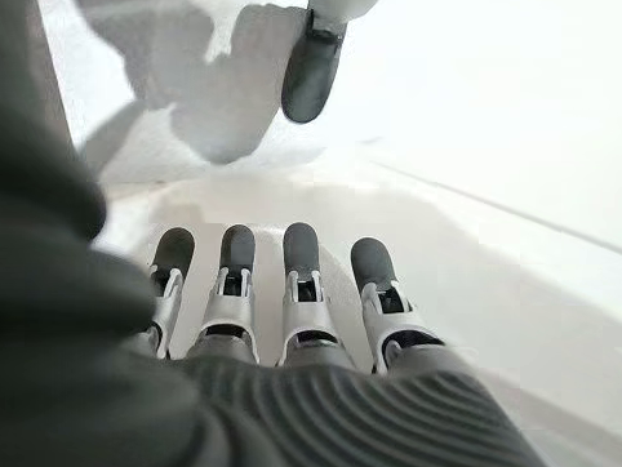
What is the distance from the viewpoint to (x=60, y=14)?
466 mm

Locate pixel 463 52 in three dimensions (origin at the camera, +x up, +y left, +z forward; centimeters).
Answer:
(23.5, -19.3, 55.1)

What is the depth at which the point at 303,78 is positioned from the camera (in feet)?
1.688

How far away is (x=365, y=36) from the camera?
20.91 inches

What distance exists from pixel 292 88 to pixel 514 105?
0.295 meters

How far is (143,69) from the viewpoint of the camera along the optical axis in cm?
49.6

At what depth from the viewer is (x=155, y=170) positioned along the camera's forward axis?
52.9 centimetres

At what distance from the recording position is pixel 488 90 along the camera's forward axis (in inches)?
22.27

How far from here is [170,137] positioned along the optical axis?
52.1 cm

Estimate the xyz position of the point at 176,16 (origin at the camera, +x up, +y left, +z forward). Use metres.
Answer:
(0.283, 0.174, 0.486)

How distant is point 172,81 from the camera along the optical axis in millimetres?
504

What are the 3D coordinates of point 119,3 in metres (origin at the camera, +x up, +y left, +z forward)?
(0.300, 0.247, 0.472)

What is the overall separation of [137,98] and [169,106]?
0.046 m

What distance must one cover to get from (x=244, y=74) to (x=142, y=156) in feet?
0.597

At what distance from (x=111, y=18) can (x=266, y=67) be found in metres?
0.213

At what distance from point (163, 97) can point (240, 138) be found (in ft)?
0.394

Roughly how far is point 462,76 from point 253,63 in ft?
0.902

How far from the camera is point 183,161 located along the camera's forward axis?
0.531 meters
